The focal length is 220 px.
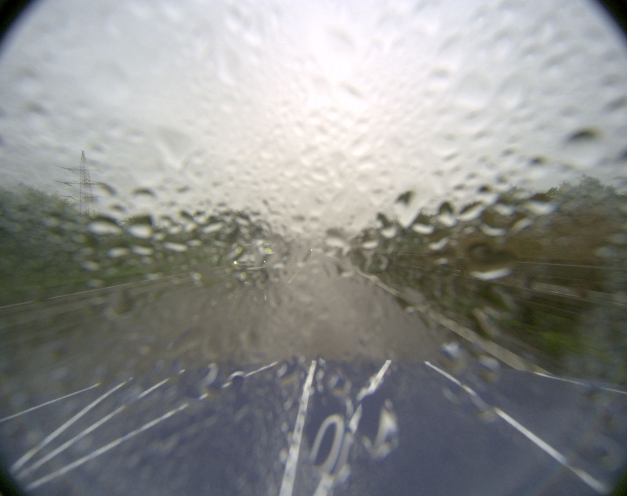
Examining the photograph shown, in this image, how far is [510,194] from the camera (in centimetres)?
3573

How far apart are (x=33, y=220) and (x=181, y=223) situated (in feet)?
86.8

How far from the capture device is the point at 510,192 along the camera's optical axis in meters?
37.4

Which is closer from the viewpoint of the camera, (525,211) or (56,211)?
(56,211)

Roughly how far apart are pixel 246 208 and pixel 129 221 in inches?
1751

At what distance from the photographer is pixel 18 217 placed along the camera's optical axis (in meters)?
13.6

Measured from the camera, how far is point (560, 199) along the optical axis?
28.6 metres

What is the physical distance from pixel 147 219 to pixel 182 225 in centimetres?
1419

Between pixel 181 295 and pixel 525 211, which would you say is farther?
pixel 525 211

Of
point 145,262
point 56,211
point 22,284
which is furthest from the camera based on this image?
point 145,262

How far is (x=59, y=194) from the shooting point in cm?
1571

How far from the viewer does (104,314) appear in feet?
19.8

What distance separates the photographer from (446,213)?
58064mm

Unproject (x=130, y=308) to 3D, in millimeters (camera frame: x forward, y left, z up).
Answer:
(6498, 5441, -1703)

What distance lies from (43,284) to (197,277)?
26.5 feet

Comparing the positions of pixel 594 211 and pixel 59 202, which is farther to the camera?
pixel 594 211

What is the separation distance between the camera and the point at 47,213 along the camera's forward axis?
591 inches

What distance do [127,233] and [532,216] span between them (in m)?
52.8

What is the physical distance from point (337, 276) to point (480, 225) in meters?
42.8

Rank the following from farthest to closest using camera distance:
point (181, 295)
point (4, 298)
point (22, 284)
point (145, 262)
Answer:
point (145, 262) > point (22, 284) > point (4, 298) > point (181, 295)

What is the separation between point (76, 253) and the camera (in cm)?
1573

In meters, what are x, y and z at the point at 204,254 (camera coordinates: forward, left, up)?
(33.21, 16.70, -0.55)

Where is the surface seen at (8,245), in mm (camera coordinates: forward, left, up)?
(13483, 18747, 303)
